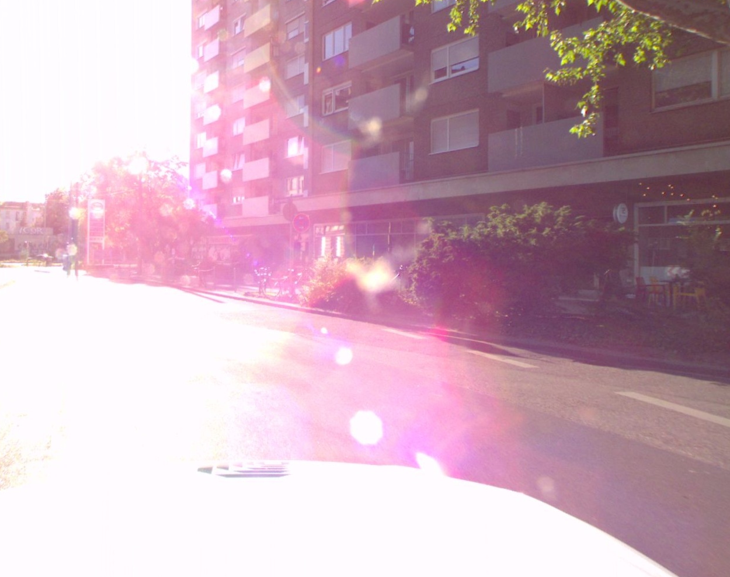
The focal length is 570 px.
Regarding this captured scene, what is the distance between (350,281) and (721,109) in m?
10.3

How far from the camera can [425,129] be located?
921 inches

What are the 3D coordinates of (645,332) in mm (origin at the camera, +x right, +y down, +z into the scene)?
(4182, 620, 10199)

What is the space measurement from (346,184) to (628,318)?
16.8 meters

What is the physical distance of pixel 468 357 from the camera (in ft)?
29.6

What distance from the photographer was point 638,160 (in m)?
16.6

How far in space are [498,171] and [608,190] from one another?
9.98 ft

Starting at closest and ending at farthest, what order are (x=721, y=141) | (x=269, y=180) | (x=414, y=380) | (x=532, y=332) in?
1. (x=414, y=380)
2. (x=532, y=332)
3. (x=721, y=141)
4. (x=269, y=180)

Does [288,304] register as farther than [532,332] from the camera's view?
Yes

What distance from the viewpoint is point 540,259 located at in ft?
36.7

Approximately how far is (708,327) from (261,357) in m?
6.35

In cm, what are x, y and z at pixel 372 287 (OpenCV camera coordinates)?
(4, -6, 1571)

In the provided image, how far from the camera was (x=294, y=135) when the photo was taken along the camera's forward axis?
126ft

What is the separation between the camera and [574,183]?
59.1ft

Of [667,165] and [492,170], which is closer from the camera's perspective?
[667,165]

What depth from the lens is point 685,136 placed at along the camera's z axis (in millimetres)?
17242

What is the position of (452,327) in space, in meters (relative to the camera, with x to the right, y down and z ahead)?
(1.61, 0.75, 12.18)

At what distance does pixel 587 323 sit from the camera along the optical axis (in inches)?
429

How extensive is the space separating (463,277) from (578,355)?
120 inches

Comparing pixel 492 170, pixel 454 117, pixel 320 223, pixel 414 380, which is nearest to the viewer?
pixel 414 380

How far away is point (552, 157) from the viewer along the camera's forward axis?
18981 mm

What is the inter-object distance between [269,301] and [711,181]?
40.1 feet

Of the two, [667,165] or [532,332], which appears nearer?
[532,332]
